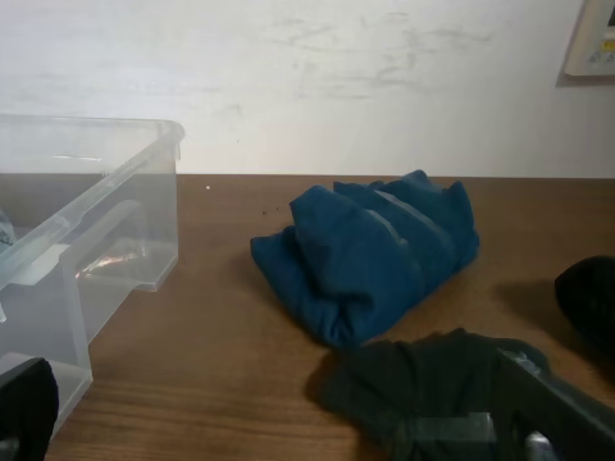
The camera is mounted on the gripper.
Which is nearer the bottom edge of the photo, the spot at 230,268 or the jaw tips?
The jaw tips.

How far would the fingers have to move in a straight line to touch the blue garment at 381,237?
0.232 m.

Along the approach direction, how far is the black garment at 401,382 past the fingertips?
0.122 m.

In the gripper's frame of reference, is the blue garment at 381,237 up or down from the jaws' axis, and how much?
Down by 0.061 m.

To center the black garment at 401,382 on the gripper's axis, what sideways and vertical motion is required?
Right by 0.091 m; down by 0.121 m.

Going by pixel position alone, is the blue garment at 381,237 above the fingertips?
Yes.

